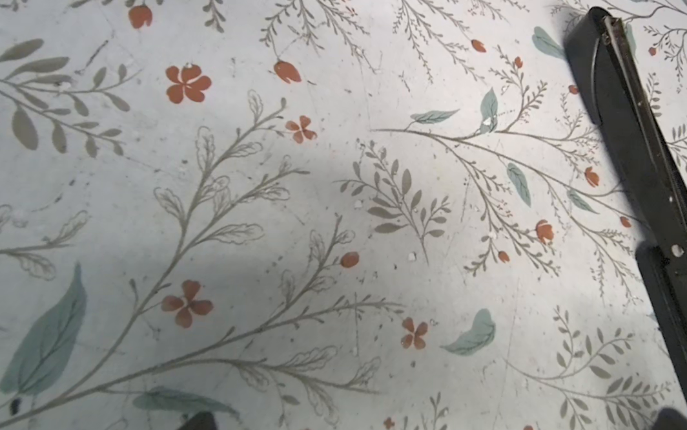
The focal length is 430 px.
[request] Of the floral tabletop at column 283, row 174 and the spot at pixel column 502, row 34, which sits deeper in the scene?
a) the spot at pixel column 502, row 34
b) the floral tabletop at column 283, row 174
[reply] a) the spot at pixel column 502, row 34
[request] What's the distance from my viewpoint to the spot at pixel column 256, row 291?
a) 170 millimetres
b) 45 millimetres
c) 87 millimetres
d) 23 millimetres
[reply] a) 170 millimetres
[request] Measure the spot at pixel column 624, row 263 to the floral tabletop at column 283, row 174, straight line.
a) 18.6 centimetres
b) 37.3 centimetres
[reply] a) 18.6 centimetres
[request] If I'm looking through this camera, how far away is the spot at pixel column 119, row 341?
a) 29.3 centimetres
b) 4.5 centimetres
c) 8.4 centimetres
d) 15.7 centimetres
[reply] d) 15.7 centimetres
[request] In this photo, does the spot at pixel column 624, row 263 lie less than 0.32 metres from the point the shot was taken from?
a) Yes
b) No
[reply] a) Yes
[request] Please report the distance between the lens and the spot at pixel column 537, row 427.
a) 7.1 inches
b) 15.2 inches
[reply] a) 7.1 inches
